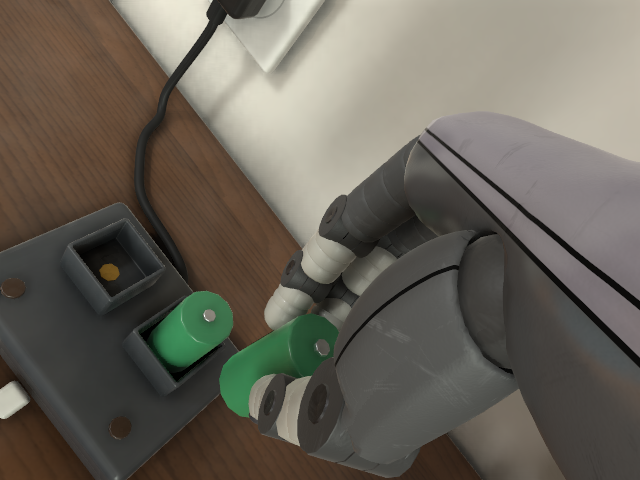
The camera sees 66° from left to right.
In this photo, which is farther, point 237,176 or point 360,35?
point 237,176

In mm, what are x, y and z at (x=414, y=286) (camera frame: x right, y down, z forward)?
(15, 8, 80)

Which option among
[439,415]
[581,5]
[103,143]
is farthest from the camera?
[103,143]

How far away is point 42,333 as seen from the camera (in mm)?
224

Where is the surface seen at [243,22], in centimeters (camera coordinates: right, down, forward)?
(-4.8, -13.7, 31.0)

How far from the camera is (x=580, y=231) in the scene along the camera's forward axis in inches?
2.42

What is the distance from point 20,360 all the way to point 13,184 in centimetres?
10.8

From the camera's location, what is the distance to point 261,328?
0.32m

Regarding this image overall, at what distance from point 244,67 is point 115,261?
6.43 inches

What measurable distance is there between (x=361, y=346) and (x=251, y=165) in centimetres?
30.4

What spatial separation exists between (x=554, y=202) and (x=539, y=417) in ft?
0.09

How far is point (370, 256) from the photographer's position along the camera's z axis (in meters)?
0.17

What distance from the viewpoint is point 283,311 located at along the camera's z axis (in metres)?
0.17

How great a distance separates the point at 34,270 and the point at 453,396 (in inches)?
8.69

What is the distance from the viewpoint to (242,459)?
0.904 ft

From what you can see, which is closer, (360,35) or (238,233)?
(360,35)

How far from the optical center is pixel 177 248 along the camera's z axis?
30.6 centimetres

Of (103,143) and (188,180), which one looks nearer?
(103,143)

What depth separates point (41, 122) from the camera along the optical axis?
0.984 feet

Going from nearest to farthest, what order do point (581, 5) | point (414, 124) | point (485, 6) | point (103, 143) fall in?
point (581, 5) < point (485, 6) < point (414, 124) < point (103, 143)

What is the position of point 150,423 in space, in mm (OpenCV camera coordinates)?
(-80, 86, 233)

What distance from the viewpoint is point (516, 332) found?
0.07m

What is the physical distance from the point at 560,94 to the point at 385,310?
0.21 metres
